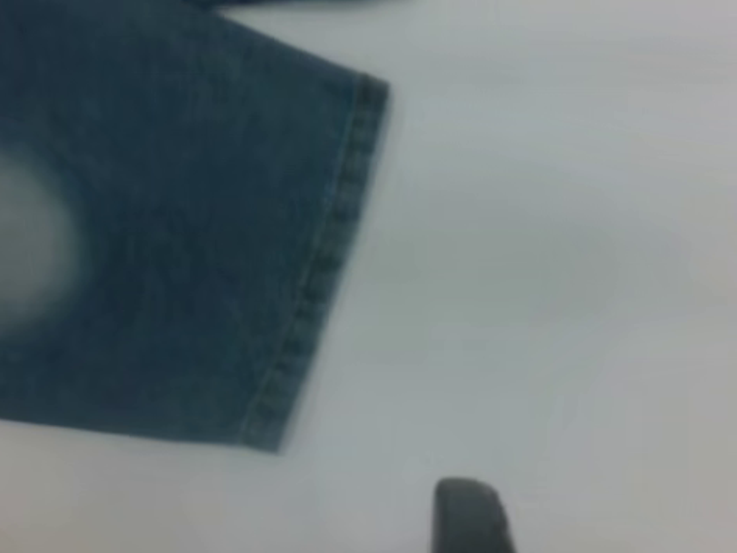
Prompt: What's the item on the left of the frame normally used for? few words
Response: Wearing on the legs

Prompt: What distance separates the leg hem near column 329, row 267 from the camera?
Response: 418 millimeters

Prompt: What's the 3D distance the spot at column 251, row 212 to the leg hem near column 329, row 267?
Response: 45 millimeters

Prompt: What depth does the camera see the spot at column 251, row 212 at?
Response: 429 millimeters

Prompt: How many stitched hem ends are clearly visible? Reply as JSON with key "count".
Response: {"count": 1}

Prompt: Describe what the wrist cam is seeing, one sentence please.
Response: A blurry view of a dark blue denim garment leg with a stitched hem lying on a pale surface, with a dark gripper tip poking in at the bottom.

